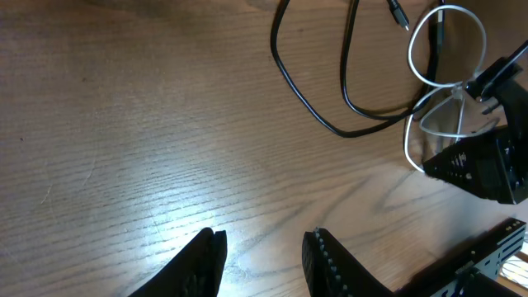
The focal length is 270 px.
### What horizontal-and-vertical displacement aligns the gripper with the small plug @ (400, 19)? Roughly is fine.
136 millimetres right and 72 millimetres up in the gripper frame.

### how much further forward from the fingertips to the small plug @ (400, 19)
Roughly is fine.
Approximately 228 millimetres.

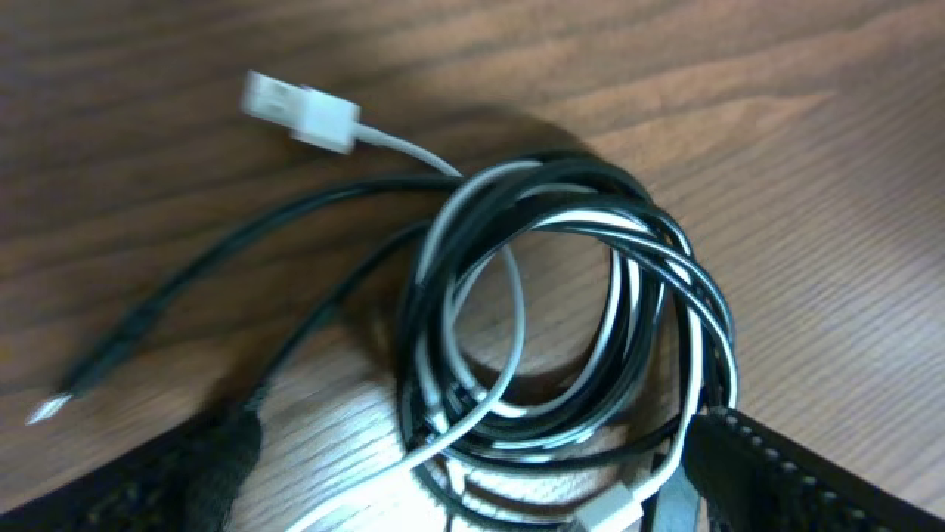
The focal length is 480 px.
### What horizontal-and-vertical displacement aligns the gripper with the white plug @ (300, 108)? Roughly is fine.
44 millimetres left and 55 millimetres up in the gripper frame.

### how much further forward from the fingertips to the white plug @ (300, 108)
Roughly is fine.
Approximately 57 millimetres.

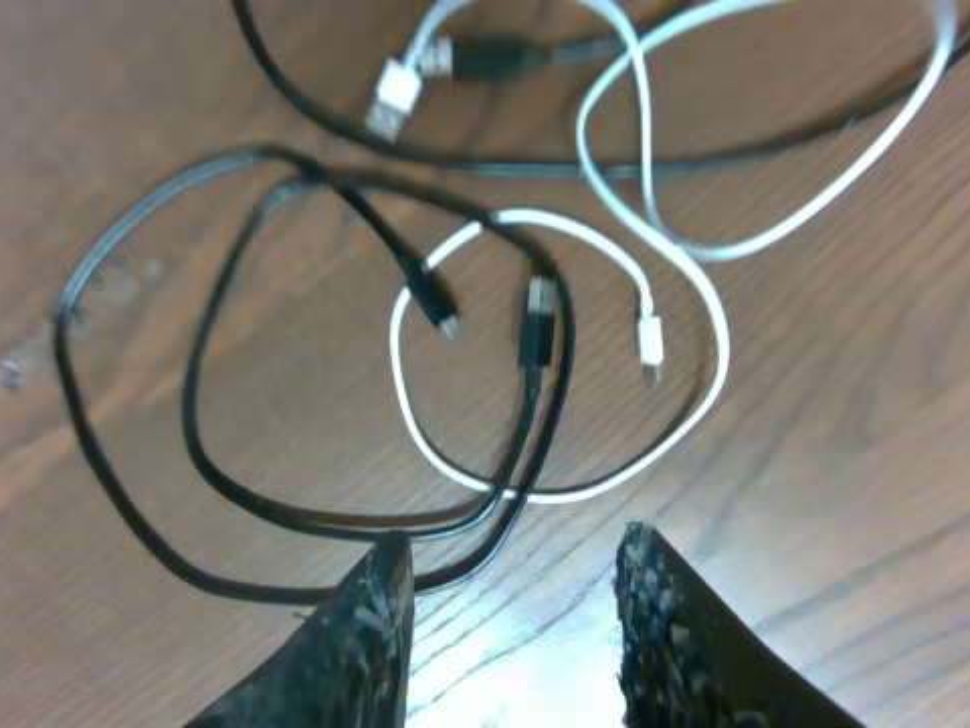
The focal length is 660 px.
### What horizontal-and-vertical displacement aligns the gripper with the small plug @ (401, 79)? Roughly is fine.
41 millimetres left and 65 millimetres up in the gripper frame.

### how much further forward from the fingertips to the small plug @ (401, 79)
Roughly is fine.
Approximately 201 millimetres.

